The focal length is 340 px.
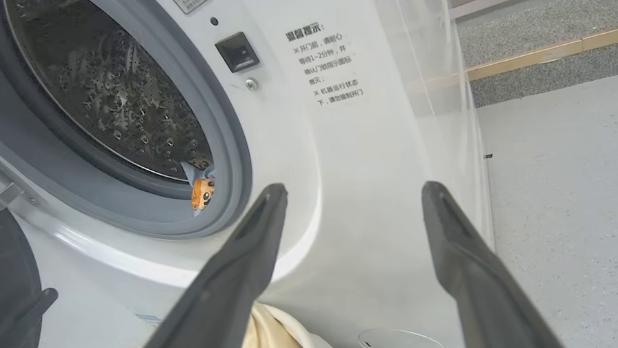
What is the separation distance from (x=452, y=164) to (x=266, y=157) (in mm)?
153

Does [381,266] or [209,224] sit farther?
[209,224]

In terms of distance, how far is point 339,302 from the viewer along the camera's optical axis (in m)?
0.368

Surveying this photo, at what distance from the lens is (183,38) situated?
0.226m

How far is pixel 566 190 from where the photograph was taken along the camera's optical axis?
53.5 centimetres

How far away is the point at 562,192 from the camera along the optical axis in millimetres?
535

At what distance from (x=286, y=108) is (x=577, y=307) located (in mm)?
470

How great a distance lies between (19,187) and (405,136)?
0.483 m

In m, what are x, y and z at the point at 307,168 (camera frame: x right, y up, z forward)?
(-0.001, 0.004, 0.264)

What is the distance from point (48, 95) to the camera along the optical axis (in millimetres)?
447

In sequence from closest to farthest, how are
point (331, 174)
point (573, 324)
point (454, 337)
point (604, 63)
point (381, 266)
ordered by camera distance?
point (331, 174) < point (381, 266) < point (454, 337) < point (573, 324) < point (604, 63)

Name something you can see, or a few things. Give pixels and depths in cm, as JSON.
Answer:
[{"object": "printed label", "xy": [329, 65], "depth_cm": 18.3}]

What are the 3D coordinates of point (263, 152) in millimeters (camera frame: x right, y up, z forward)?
(-36, 18, 277)

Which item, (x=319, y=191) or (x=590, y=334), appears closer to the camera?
(x=319, y=191)

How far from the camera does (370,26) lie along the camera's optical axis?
162mm

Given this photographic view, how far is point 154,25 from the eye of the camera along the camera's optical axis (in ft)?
0.722

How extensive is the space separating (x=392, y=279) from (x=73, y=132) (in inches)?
16.59

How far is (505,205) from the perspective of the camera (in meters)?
0.571
